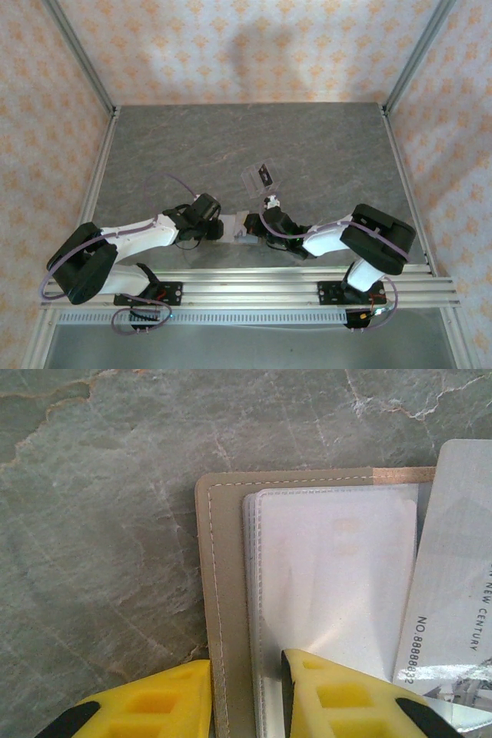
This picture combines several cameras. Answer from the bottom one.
how far to the pale credit card at pixel <454, 561> from gripper tips in each direction
Measure in centimetres. Leave out the unit. Use signs: + is right and down and forward.
+6.7, -2.8, +1.8

